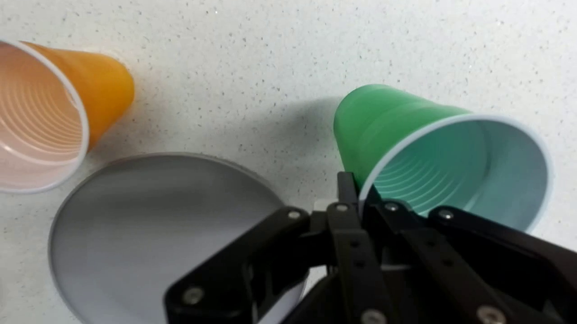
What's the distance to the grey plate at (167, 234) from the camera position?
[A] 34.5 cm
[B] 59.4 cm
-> A
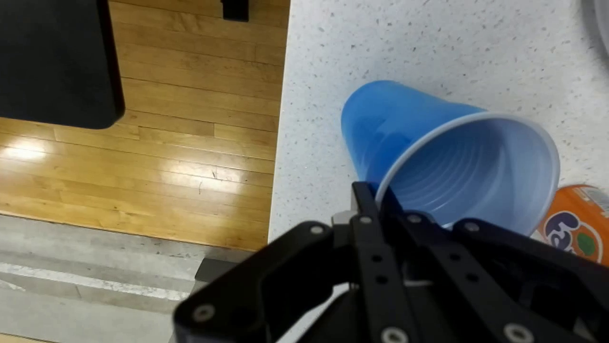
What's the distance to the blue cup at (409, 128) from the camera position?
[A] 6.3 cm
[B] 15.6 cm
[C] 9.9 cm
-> B
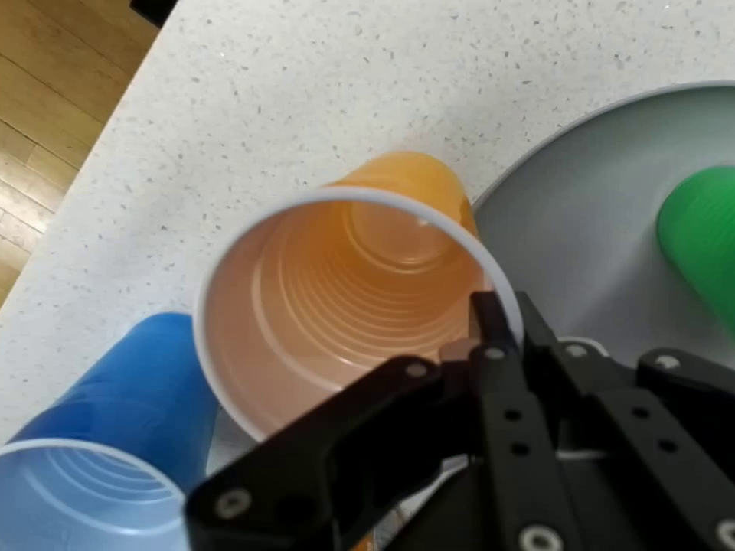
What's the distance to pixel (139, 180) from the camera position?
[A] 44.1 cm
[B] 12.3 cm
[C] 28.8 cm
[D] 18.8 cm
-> C
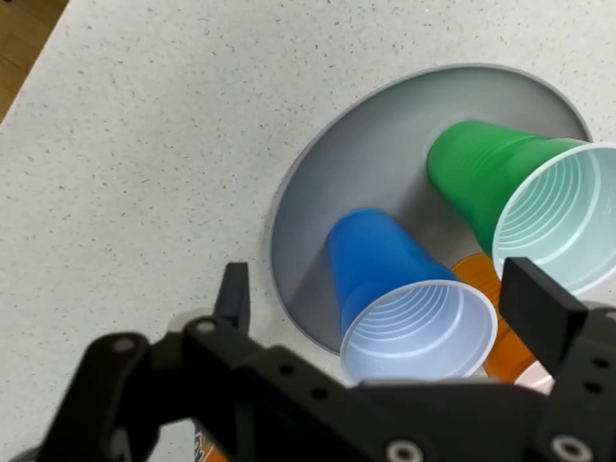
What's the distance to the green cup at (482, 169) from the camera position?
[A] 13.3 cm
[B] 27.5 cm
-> B
